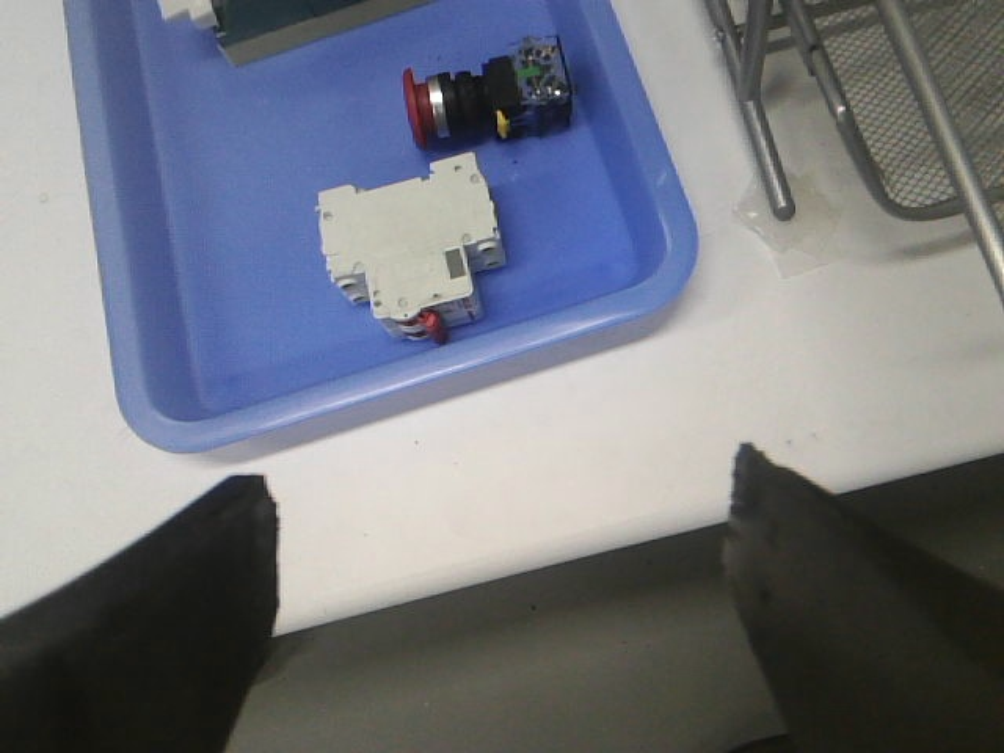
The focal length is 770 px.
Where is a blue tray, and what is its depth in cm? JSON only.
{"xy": [210, 157], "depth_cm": 39.5}
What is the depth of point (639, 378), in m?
0.344
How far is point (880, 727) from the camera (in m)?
0.077
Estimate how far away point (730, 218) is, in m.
0.363
